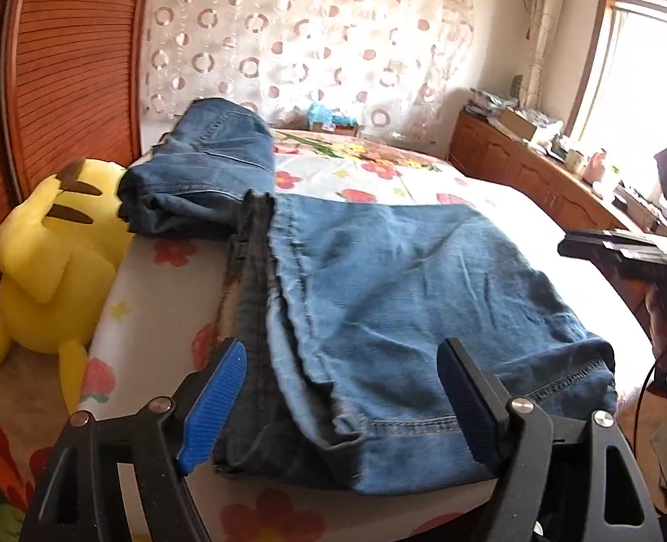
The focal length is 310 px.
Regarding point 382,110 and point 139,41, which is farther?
point 382,110

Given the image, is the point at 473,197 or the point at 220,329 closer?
the point at 220,329

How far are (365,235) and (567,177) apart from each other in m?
1.52

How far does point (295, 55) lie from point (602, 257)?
1.98m

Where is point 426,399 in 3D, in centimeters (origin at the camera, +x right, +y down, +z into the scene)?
(5.0, 7.0, 15.3)

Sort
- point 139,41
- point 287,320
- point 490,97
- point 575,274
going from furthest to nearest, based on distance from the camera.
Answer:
point 490,97, point 139,41, point 575,274, point 287,320

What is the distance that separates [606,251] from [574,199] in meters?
1.39

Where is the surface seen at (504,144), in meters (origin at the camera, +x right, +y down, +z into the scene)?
(1.039, -0.768, 1.570)

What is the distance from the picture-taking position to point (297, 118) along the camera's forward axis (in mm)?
1868

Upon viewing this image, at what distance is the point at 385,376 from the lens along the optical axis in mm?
162

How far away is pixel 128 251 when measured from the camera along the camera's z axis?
234 mm

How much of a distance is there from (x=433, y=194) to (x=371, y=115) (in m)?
1.74

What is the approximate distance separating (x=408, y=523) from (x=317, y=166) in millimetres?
423

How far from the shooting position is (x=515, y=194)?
545 millimetres

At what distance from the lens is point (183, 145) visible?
318 millimetres

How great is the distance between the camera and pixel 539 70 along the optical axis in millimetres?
1438

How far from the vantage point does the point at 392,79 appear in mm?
1755

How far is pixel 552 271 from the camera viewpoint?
341 millimetres

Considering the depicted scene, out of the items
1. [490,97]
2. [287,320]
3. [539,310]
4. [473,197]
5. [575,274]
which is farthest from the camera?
[490,97]

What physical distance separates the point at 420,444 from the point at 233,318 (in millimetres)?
125

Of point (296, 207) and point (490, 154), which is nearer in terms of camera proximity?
point (296, 207)

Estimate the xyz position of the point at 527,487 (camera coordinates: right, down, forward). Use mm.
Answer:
(39, 45, 43)

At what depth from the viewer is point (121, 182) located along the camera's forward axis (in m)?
0.21
